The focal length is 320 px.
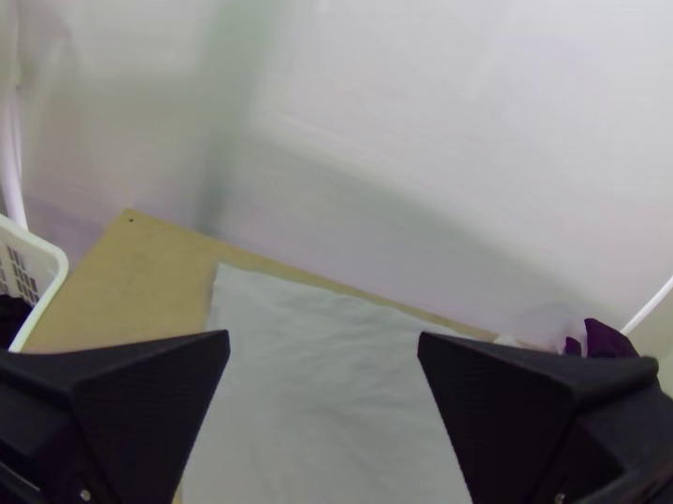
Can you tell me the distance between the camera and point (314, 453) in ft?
1.030

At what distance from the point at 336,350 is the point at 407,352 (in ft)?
0.415

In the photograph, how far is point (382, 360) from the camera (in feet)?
1.501

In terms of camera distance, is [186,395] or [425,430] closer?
[186,395]

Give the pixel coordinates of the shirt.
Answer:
(316, 412)

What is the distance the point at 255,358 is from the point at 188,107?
1.284 feet

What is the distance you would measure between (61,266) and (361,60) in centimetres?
52.2

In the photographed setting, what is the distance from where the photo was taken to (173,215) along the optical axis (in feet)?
1.855

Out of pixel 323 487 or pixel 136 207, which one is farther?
pixel 136 207

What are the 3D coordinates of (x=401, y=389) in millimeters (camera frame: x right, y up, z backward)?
(95, -198, -429)

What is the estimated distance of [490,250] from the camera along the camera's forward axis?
2.009 ft

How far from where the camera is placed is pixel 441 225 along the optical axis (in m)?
0.581

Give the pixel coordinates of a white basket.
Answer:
[36,252]

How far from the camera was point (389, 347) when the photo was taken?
0.480 m

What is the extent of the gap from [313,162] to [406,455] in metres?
0.458

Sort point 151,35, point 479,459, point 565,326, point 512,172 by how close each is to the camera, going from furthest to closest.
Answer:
point 565,326
point 512,172
point 151,35
point 479,459

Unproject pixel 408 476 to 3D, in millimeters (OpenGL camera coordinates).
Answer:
(95, -282, -327)

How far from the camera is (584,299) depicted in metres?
0.703

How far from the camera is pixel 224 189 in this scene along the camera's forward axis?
54.0 cm
